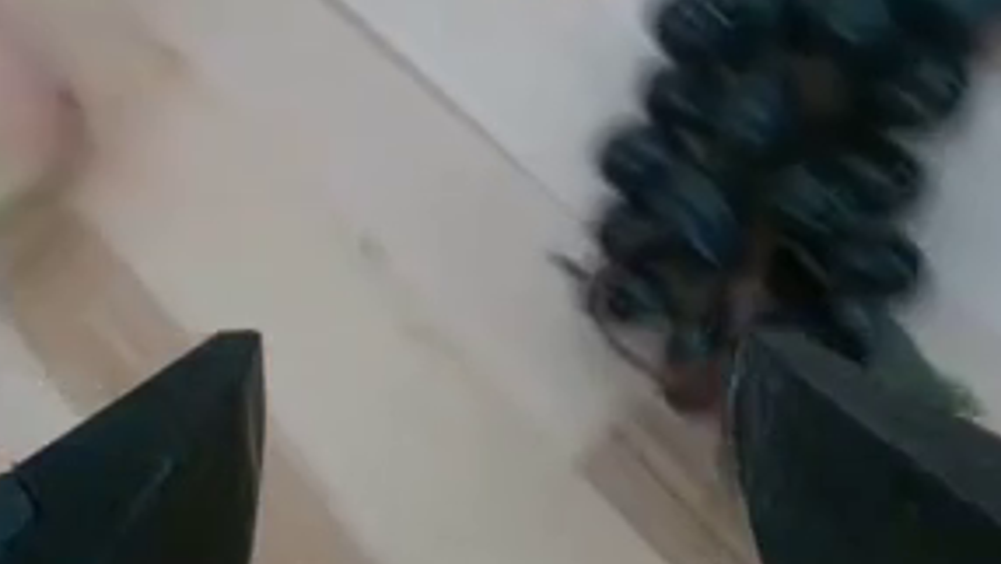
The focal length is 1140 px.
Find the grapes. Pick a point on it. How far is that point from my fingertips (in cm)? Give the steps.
Where the fingertips would meet: pixel (514, 376), depth: about 10.9 cm
Grapes: pixel (803, 106), depth: about 23.4 cm
Forward = object depth - fingertip depth = 23.4 - 10.9 = 12.5 cm
Right of the fingertips: about 7.2 cm
Down from the fingertips: about -3.4 cm
Total distance = sqrt(forward^2 + right^2 + down^2) = sqrt(12.5^2 + 7.2^2 + (-3.4)^2) = 14.8 cm
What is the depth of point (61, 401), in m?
0.32
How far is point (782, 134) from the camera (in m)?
0.23
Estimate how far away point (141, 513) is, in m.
0.07
